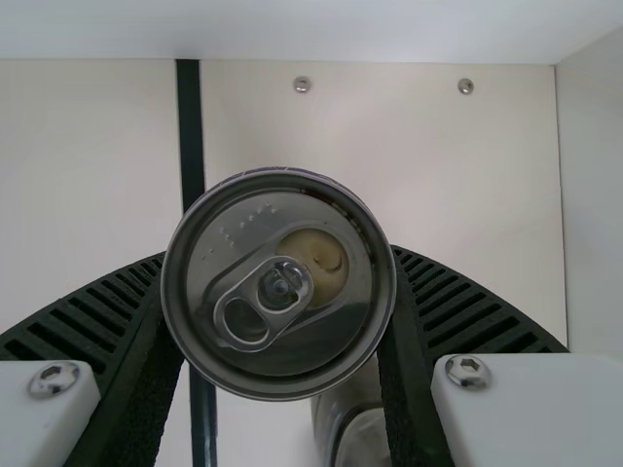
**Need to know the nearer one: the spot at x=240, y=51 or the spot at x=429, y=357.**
the spot at x=429, y=357

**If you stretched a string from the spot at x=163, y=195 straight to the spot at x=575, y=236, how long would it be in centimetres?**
around 34.1 cm

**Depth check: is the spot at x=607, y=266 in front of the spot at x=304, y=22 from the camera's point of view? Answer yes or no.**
no

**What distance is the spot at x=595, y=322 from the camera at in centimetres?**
around 30.6 cm

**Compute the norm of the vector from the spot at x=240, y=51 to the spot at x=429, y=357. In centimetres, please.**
around 27.7 cm

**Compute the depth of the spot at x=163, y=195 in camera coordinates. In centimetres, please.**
around 29.0 cm

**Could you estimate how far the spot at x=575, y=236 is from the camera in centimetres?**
around 32.2 cm

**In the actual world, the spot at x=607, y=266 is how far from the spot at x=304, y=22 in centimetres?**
around 29.0 cm

